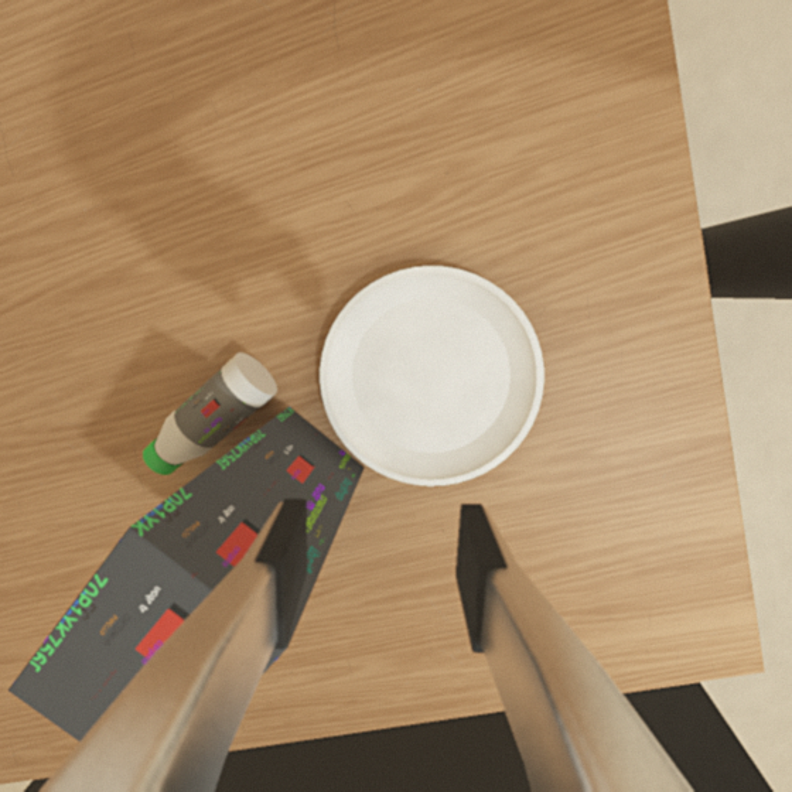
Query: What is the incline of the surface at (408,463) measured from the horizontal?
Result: 37 deg
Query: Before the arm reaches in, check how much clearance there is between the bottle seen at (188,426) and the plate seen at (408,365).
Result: 0.038 m
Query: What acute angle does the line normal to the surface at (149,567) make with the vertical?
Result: 0 deg
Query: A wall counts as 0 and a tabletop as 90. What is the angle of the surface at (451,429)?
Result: 90 deg
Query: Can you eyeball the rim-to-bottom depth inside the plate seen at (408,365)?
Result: 0.015 m
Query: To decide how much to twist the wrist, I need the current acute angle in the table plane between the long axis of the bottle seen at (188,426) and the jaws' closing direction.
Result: 42 deg
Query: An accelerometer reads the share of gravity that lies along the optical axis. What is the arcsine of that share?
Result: 76 deg
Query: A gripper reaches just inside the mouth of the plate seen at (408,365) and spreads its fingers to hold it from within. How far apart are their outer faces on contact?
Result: 0.160 m
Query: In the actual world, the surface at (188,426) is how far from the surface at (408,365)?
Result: 0.176 m
